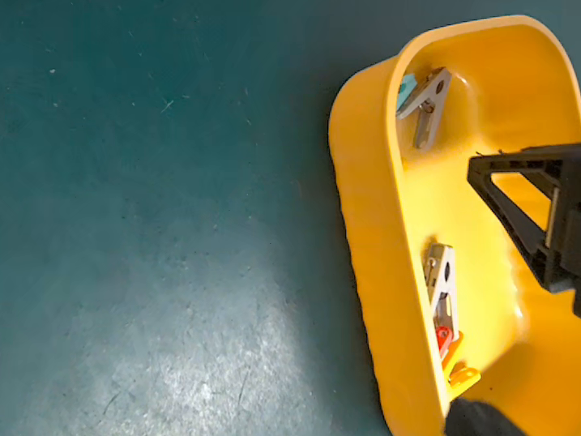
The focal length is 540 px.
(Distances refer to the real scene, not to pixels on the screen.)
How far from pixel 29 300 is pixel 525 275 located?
327 millimetres

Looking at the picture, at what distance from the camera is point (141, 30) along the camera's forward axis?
10.24 inches

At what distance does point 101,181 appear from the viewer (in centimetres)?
25.2

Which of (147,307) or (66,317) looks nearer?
(66,317)

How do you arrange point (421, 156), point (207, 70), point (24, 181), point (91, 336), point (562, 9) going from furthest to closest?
point (562, 9) > point (421, 156) > point (207, 70) > point (91, 336) > point (24, 181)

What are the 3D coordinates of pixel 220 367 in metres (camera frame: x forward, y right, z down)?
(0.293, -0.039, 0.070)

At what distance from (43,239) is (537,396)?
32.4cm

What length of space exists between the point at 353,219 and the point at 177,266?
0.10 meters

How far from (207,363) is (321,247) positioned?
0.09m

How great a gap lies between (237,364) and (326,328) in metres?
0.06

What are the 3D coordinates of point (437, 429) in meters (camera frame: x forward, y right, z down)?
(0.296, 0.069, 0.094)

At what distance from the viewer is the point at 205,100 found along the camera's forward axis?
0.28 m

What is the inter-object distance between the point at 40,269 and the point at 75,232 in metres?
0.02

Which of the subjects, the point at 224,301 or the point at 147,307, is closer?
the point at 147,307

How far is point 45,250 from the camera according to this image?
0.24 meters

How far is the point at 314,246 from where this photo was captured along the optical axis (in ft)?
1.06

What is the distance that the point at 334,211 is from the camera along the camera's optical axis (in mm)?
333

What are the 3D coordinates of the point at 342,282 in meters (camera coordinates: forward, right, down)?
(0.337, 0.027, 0.033)

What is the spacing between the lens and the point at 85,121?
24.7 centimetres

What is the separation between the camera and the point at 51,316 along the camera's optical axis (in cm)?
24.3

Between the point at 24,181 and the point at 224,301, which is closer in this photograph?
the point at 24,181

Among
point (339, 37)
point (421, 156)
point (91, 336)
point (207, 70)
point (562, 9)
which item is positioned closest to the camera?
point (91, 336)

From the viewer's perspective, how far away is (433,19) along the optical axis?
37.8 centimetres
